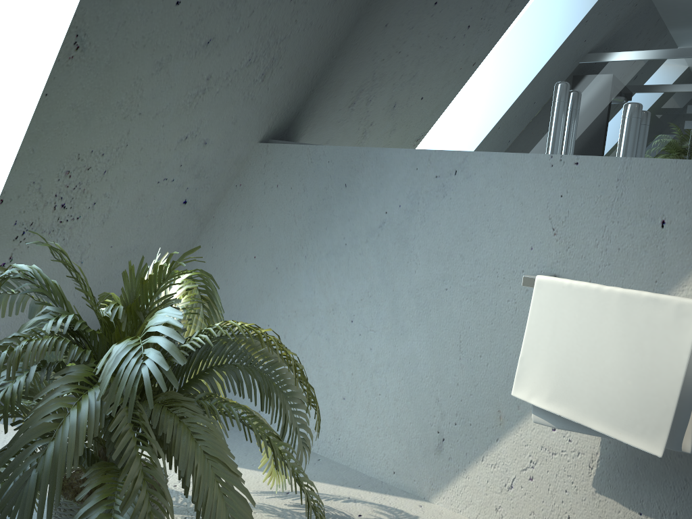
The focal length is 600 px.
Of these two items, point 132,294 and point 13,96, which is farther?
point 13,96

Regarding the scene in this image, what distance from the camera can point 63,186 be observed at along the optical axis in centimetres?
210

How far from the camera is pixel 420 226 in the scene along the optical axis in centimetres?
211

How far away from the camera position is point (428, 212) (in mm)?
2087

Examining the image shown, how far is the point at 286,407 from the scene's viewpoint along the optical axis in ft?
5.17

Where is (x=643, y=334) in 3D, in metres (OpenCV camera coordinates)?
(0.75, 0.19, 1.51)

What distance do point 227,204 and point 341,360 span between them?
89 centimetres

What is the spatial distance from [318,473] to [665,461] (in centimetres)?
117

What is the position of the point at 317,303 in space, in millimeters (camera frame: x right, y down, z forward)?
(-115, 177, 2393)

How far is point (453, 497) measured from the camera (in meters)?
2.06

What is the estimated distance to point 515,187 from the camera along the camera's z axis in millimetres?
1902

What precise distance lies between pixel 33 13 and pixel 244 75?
0.71 meters

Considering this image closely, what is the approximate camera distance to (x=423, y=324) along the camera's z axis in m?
2.11

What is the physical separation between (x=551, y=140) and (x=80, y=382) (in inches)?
58.8

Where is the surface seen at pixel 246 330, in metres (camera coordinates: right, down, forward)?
(-0.24, 0.17, 1.46)

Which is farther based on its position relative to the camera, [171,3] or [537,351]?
[171,3]

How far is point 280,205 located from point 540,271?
1.11 meters

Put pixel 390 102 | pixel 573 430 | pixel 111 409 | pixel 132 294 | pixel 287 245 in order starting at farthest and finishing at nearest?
1. pixel 287 245
2. pixel 390 102
3. pixel 573 430
4. pixel 132 294
5. pixel 111 409

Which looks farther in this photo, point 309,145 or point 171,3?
point 309,145

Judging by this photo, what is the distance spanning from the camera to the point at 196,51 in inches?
79.7

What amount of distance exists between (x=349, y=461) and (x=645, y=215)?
138 centimetres

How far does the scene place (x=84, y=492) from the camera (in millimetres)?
1095

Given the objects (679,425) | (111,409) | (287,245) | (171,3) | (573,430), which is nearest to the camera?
(111,409)
